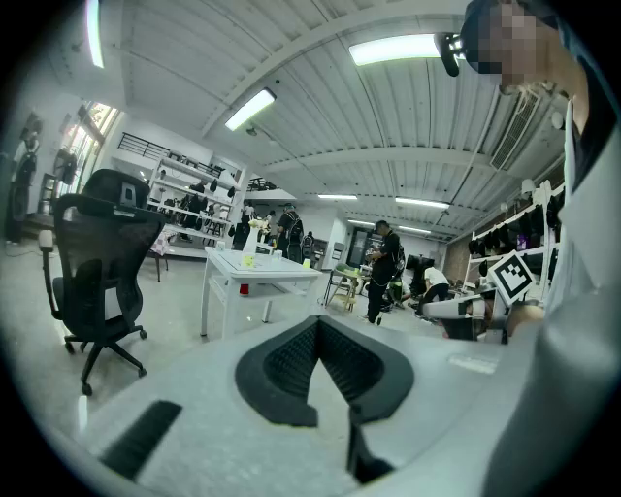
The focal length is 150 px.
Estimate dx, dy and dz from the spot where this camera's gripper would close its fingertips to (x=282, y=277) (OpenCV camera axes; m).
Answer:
(-0.213, 0.151, 0.782)

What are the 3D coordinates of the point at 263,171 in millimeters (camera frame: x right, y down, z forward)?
(-1562, -2192, 3983)

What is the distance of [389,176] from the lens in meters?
2.937

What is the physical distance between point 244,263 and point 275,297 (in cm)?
37.3

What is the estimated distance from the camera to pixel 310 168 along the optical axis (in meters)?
3.600

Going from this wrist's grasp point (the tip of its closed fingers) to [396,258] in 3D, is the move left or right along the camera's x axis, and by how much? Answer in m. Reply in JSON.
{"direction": "right", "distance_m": 1.173}

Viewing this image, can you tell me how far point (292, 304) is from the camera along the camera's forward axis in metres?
2.231

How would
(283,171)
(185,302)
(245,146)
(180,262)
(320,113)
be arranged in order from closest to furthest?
(185,302) < (320,113) < (180,262) < (245,146) < (283,171)

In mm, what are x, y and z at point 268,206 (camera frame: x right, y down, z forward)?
(-2314, -1872, 6847)

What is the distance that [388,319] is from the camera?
8.331ft

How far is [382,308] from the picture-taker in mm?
3029

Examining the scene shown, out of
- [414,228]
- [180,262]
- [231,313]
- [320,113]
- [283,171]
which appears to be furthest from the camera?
[414,228]

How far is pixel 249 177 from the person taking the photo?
3725 mm

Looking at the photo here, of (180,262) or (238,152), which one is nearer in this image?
(180,262)

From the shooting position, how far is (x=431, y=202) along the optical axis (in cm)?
265.0

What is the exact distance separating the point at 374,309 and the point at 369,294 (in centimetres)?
22.7

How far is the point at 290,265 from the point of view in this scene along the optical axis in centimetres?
121.5

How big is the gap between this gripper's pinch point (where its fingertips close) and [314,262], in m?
5.810

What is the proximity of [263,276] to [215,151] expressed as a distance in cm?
387.1

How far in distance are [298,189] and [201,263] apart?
4.107 meters

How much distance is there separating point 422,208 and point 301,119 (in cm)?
406.5

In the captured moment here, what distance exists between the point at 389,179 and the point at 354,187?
1184mm

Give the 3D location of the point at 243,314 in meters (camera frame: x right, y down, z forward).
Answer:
(-0.850, 0.828, 1.518)

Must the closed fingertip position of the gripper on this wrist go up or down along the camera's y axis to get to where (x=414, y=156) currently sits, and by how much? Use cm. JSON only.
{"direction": "up", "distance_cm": 146.0}

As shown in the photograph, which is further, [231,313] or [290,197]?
[290,197]

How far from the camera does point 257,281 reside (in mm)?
774

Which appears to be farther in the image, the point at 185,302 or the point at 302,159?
the point at 302,159
